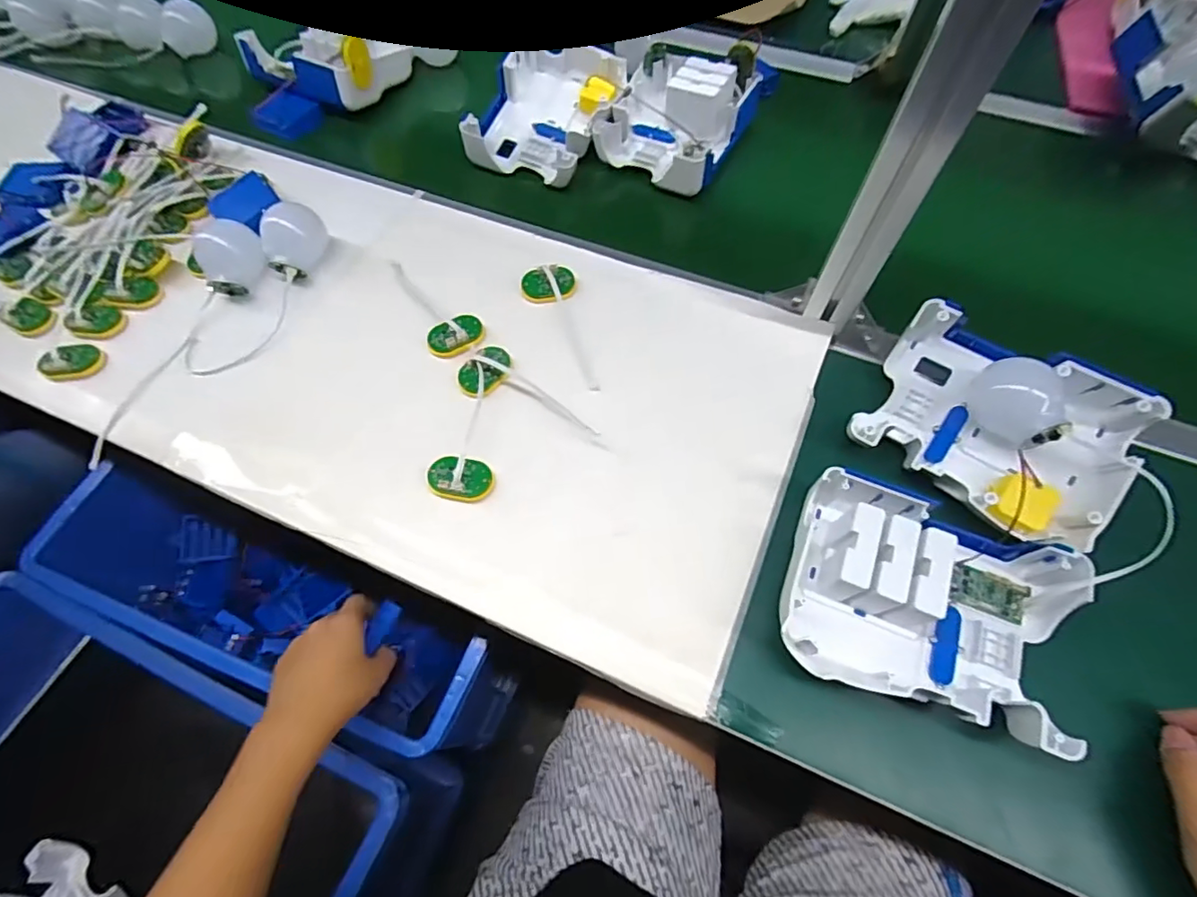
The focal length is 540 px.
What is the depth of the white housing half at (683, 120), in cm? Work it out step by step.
Edge pixels: (747, 43), (651, 183)
Real size ≈ 20.2 cm
Apparent size = sqrt((747 - 651)^2 + (183 - 43)^2) = 170 px
Depth = focal length * real size / apparent size = 540 * 20.2 / 170 = 64.2 cm
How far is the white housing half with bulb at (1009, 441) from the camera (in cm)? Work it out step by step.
Edge pixels: (889, 352), (1130, 489)
Real size ≈ 22.1 cm
Apparent size = sqrt((1130 - 889)^2 + (489 - 352)^2) = 277 px
Depth = focal length * real size / apparent size = 540 * 22.1 / 277 = 43.1 cm
